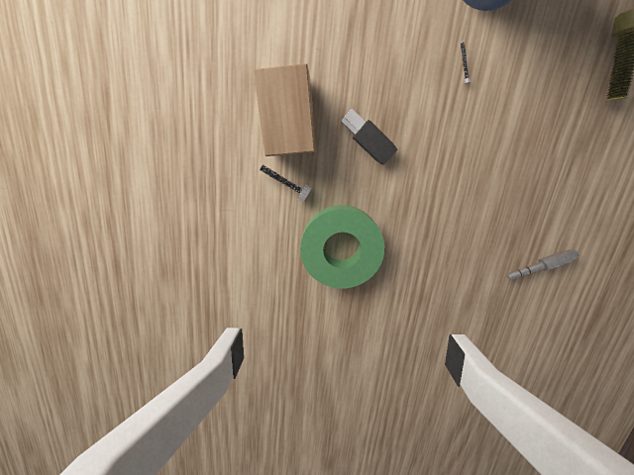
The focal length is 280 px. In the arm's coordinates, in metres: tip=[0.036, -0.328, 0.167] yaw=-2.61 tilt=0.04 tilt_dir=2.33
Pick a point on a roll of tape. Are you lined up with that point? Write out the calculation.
Roll of tape: pixel (346, 267)
Going straight down, the gripper lands at: (335, 258)
Gap right in the image ≈ 0.009 m
Gap up in the image ≈ -0.001 m
Image right, in the arm's axes = (cos(yaw), sin(yaw)) = (cos(-2.61), sin(-2.61)) = (-0.862, -0.507)
Image up, in the arm's axes = (-sin(yaw), cos(yaw)) = (0.507, -0.862)
Move = gap right * image right + gap up * image up = 0.009 * (-0.862, -0.507) + (-0.001) * (0.507, -0.862) = (-0.008, -0.004) m
Goal = tip + move = (0.036, -0.328) + (-0.008, -0.004) = (0.028, -0.332) m
Length of the move = sqrt((-0.008)^2 + (-0.004)^2) = 0.009 m
Lined up (within 0.02 m)? 0.009 < 0.02, so yes
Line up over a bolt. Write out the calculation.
Bolt: pixel (287, 182)
Going straight down, the gripper lands at: (335, 258)
Gap right in the image ≈ -0.041 m
Gap up in the image ≈ 0.070 m
Image right, in the arm's axes = (cos(yaw), sin(yaw)) = (cos(-2.61), sin(-2.61)) = (-0.862, -0.507)
Image up, in the arm's axes = (-sin(yaw), cos(yaw)) = (0.507, -0.862)
Move = gap right * image right + gap up * image up = -0.041 * (-0.862, -0.507) + 0.070 * (0.507, -0.862) = (0.071, -0.040) m
Goal = tip + move = (0.036, -0.328) + (0.071, -0.040) = (0.107, -0.368) m
Length of the move = sqrt(0.071^2 + (-0.040)^2) = 0.081 m
Lined up before the move (within 0.02 m)? 0.081 >= 0.02, so no
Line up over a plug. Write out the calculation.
Plug: pixel (369, 138)
Going straight down, the gripper lands at: (335, 258)
Gap right in the image ≈ 0.023 m
Gap up in the image ≈ 0.104 m
Image right, in the arm's axes = (cos(yaw), sin(yaw)) = (cos(-2.61), sin(-2.61)) = (-0.862, -0.507)
Image up, in the arm's axes = (-sin(yaw), cos(yaw)) = (0.507, -0.862)
Move = gap right * image right + gap up * image up = 0.023 * (-0.862, -0.507) + 0.104 * (0.507, -0.862) = (0.033, -0.101) m
Goal = tip + move = (0.036, -0.328) + (0.033, -0.101) = (0.069, -0.429) m
Length of the move = sqrt(0.033^2 + (-0.101)^2) = 0.106 m
Lined up before the move (within 0.02 m)? 0.106 >= 0.02, so no
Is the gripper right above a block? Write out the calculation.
Block: pixel (285, 110)
Going straight down, the gripper lands at: (335, 258)
Gap right in the image ≈ -0.038 m
Gap up in the image ≈ 0.120 m
Image right, in the arm's axes = (cos(yaw), sin(yaw)) = (cos(-2.61), sin(-2.61)) = (-0.862, -0.507)
Image up, in the arm's axes = (-sin(yaw), cos(yaw)) = (0.507, -0.862)
Move = gap right * image right + gap up * image up = -0.038 * (-0.862, -0.507) + 0.120 * (0.507, -0.862) = (0.094, -0.084) m
Goal = tip + move = (0.036, -0.328) + (0.094, -0.084) = (0.130, -0.412) m
Length of the move = sqrt(0.094^2 + (-0.084)^2) = 0.126 m
Lined up (within 0.02 m)? 0.126 >= 0.02, so no
